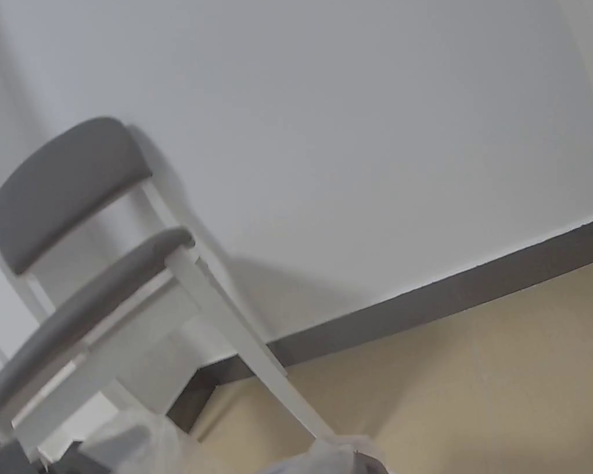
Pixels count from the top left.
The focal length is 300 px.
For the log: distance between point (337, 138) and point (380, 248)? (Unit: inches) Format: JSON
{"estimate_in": 9.0}
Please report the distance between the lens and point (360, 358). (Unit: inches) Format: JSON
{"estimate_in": 25.1}
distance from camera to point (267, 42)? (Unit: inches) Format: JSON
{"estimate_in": 20.4}
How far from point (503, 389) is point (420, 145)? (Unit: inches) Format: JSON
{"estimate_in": 17.2}
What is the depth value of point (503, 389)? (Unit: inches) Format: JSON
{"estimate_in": 13.7}
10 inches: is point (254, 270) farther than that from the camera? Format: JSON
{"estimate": true}
